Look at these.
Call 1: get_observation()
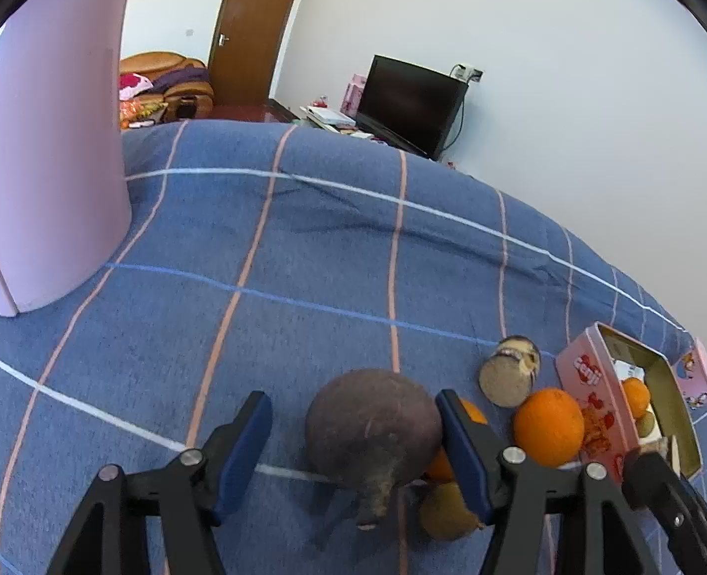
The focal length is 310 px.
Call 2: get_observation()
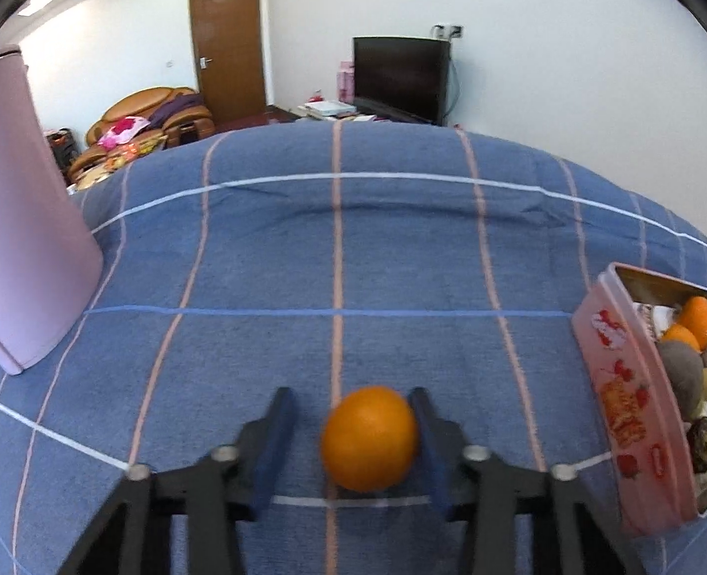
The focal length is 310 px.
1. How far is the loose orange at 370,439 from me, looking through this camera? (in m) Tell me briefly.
0.084 m, roughly.
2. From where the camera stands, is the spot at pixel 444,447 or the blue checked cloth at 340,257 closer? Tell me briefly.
The spot at pixel 444,447 is closer.
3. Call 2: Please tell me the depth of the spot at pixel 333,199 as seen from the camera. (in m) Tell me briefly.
Depth: 0.181 m.
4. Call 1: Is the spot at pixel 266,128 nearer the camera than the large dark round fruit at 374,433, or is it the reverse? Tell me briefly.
the large dark round fruit at 374,433
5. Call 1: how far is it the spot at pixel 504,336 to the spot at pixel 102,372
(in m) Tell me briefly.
Estimated: 0.247 m.
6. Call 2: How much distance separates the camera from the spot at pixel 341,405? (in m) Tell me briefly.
Somewhere near 0.097 m.
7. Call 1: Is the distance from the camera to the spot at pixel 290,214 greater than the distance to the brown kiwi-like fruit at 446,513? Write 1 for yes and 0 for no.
1
